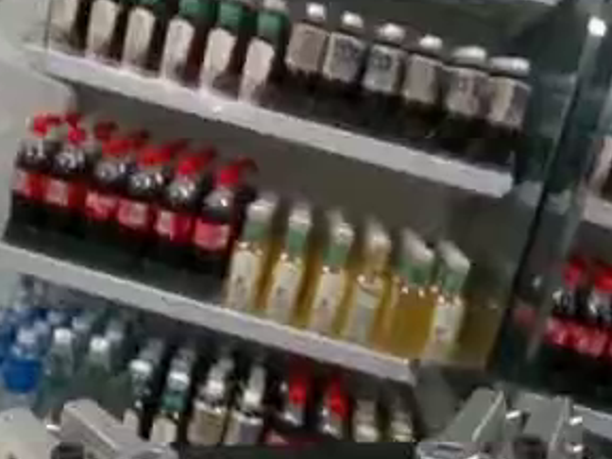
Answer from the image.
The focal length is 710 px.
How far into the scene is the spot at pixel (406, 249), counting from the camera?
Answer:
1.28 m
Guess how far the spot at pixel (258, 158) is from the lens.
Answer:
1.57 m
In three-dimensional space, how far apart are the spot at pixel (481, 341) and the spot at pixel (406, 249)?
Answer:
0.20 m
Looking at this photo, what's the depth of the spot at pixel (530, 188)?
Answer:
1.18 m
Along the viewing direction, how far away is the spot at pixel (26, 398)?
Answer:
1.27 m
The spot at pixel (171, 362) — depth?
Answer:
1.37 m
